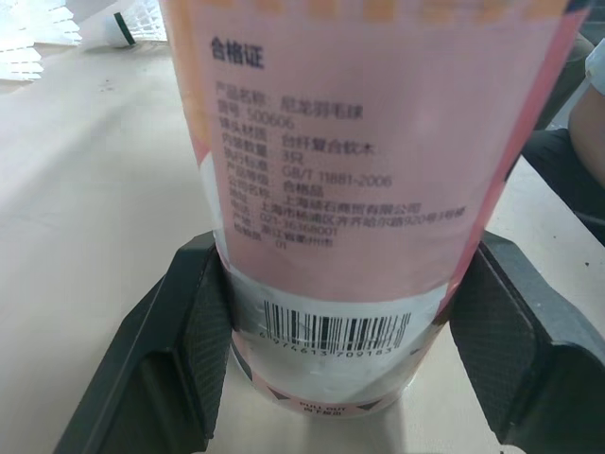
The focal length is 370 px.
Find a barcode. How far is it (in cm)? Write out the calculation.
Location: (335, 335)
Edges: (266, 323), (403, 336)
Size in the image = √((403 − 266)² + (336 − 323)²) = 138 px
Real size ≈ 2.5 cm
Distance = focal length × real size / size in the image = 370 × 2.5 / 138 = 6.7 cm
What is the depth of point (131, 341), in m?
0.058
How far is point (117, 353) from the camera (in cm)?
5.8
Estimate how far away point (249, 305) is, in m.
0.070
